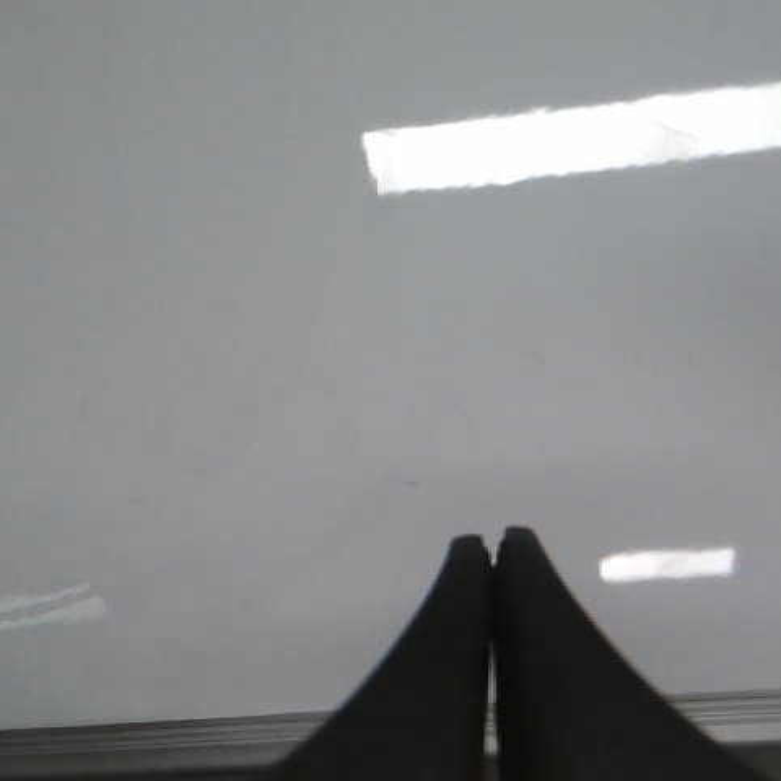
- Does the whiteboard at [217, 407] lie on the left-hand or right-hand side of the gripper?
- The whiteboard at [217, 407] lies to the gripper's left.
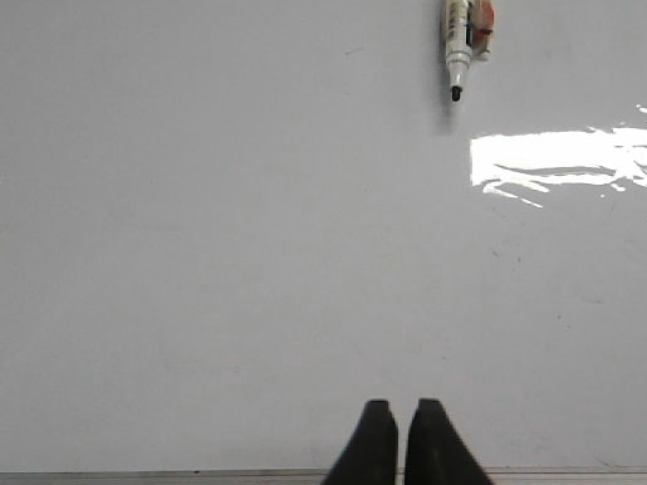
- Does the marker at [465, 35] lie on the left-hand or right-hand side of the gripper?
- The marker at [465, 35] lies to the gripper's right.
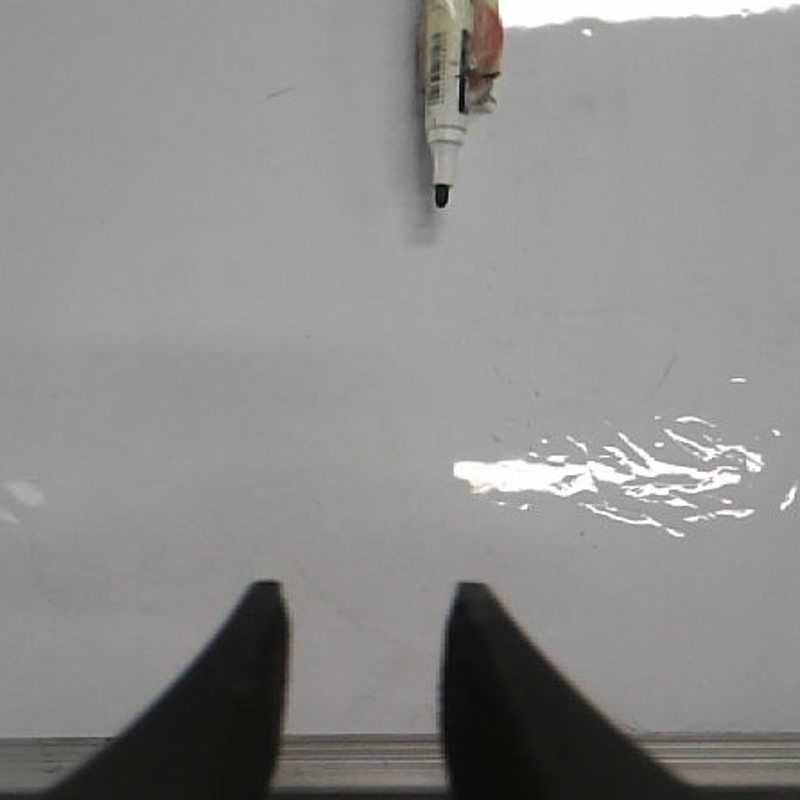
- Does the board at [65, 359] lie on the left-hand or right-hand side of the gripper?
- The board at [65, 359] lies to the gripper's left.
